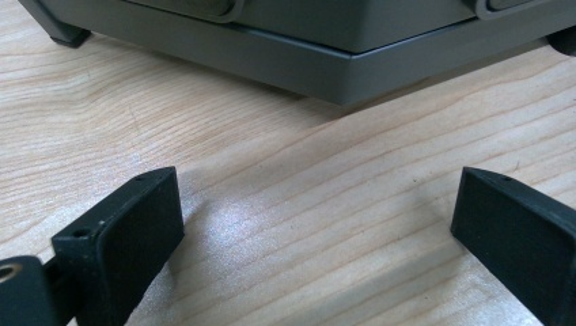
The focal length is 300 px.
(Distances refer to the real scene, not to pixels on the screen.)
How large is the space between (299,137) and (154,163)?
0.07 meters

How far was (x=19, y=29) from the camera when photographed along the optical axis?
0.609 ft

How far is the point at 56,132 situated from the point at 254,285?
0.429 ft

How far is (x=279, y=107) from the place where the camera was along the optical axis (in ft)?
0.53

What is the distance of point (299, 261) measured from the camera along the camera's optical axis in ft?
0.41

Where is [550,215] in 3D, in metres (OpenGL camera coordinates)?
(0.062, -0.012, -0.068)

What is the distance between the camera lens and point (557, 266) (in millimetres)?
67

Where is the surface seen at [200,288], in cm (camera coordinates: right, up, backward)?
(-3.5, -5.1, -11.8)

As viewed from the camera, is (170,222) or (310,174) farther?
(310,174)

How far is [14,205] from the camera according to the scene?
0.14 m

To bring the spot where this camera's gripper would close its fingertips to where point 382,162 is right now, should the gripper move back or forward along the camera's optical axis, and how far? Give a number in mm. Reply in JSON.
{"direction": "forward", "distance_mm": 34}

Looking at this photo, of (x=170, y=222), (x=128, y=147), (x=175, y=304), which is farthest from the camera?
(x=128, y=147)

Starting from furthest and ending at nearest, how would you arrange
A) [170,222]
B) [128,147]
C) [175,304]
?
[128,147] → [175,304] → [170,222]

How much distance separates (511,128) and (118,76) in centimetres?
22.0

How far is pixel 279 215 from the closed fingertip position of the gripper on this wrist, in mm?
30

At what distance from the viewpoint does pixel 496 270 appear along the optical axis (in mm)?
82

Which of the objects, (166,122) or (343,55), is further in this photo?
(166,122)

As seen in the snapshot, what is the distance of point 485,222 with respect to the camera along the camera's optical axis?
0.279 ft

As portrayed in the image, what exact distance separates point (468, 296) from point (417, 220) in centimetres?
3.5

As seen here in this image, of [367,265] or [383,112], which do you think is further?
[383,112]

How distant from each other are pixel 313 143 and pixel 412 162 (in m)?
0.05

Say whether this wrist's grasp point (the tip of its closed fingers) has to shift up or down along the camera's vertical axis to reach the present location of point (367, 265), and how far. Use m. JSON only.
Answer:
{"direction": "down", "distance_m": 0.037}

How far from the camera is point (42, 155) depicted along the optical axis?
5.78 inches

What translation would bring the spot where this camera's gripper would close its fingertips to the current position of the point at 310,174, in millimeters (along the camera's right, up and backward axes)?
(1, 1, -30)

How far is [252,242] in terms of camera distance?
12.7cm

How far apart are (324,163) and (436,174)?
0.182 feet

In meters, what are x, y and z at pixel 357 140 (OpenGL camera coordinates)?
(0.037, 0.011, -0.152)
